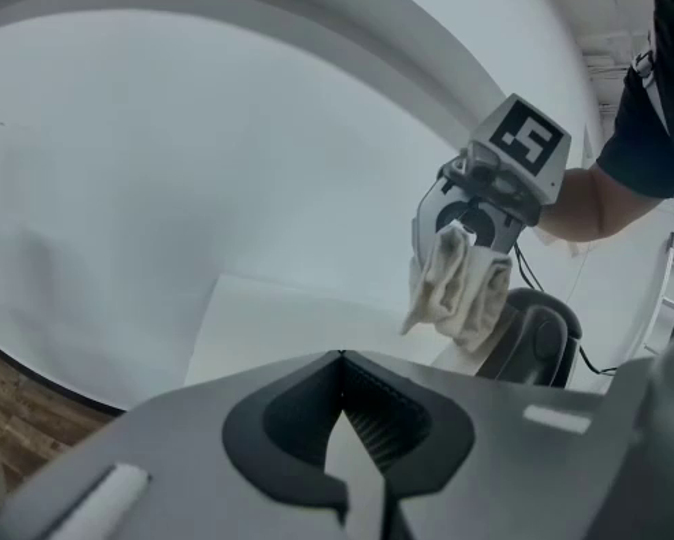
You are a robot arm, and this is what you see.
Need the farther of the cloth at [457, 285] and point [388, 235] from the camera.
I'd go with point [388, 235].
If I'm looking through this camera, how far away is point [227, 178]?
Approximately 379 mm.
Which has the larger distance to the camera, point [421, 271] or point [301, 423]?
That's point [421, 271].
